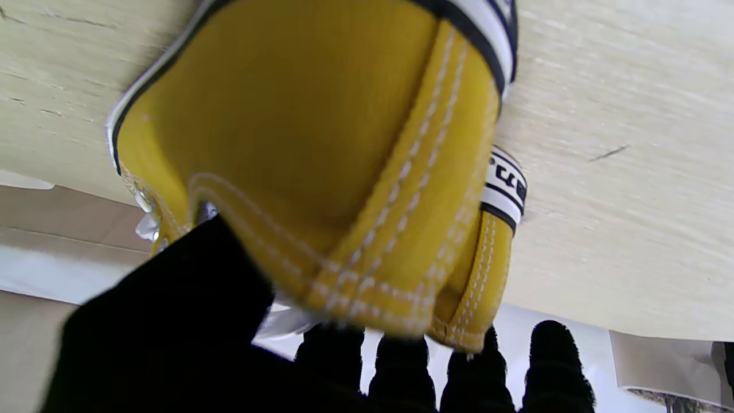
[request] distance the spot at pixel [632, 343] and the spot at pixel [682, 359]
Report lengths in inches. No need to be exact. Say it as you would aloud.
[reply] three inches
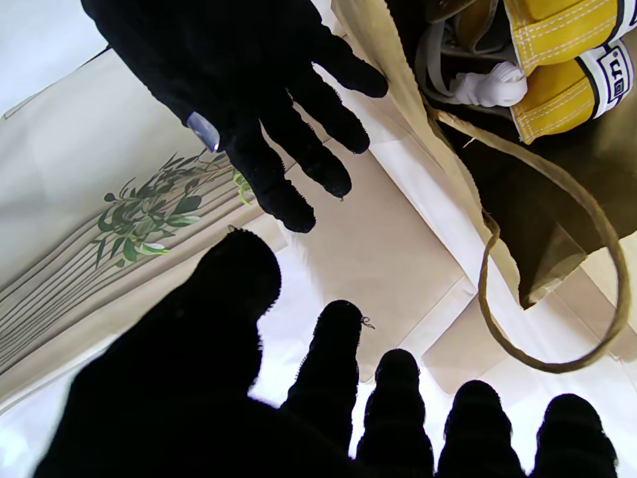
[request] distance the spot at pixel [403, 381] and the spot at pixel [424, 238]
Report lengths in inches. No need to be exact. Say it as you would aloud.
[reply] nineteen inches
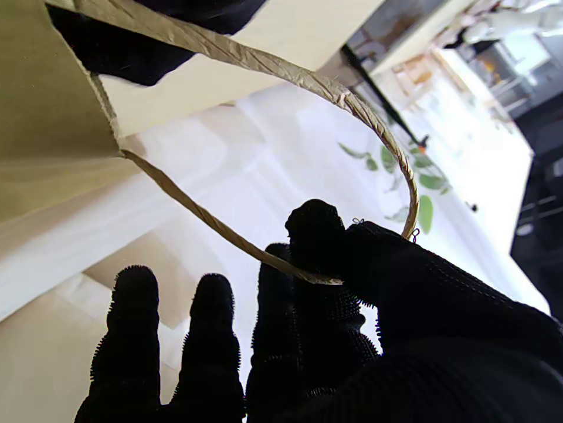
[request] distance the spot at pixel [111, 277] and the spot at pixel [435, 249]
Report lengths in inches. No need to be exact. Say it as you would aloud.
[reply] thirty inches
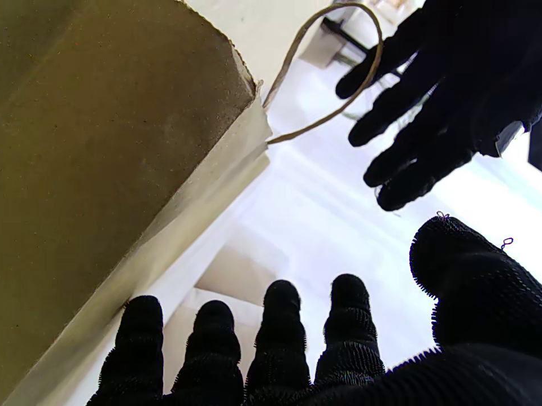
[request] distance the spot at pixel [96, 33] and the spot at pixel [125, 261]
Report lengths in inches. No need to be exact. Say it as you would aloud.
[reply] three inches
